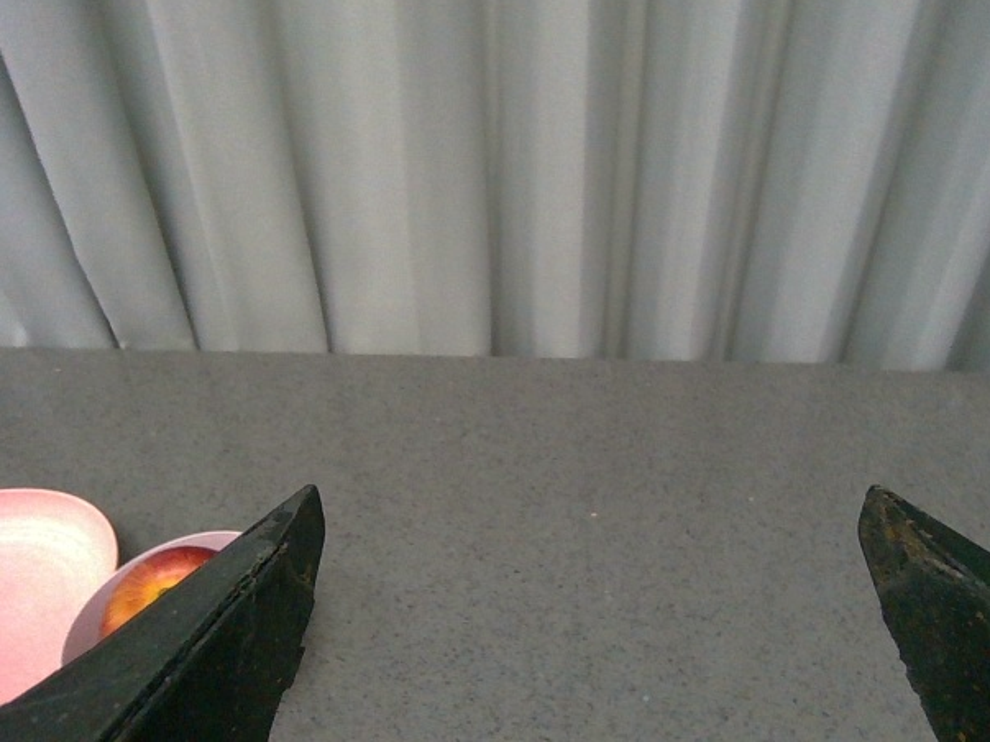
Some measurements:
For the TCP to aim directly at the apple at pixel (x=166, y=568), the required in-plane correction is 21.5cm to the left and 22.2cm down.
